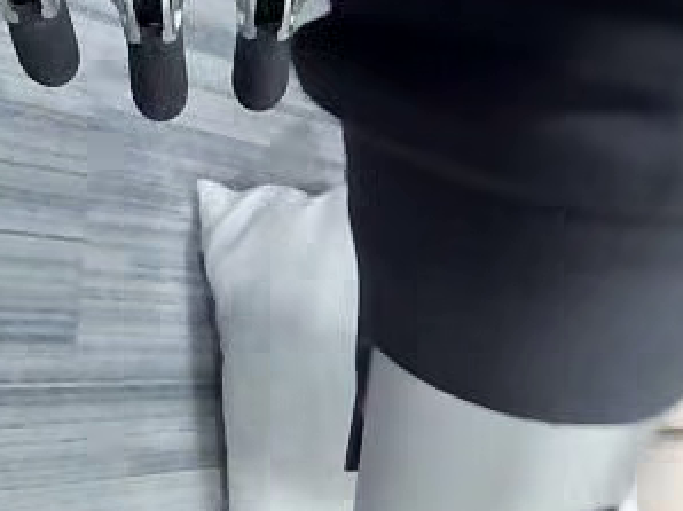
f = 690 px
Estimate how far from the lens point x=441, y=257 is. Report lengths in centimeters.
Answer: Around 6 centimeters
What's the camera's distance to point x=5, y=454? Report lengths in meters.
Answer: Around 0.60 meters
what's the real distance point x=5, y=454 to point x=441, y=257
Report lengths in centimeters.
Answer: Around 64 centimeters
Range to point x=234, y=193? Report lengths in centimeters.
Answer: Around 72 centimeters
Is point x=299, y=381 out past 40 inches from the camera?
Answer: Nope
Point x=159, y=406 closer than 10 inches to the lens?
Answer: Nope
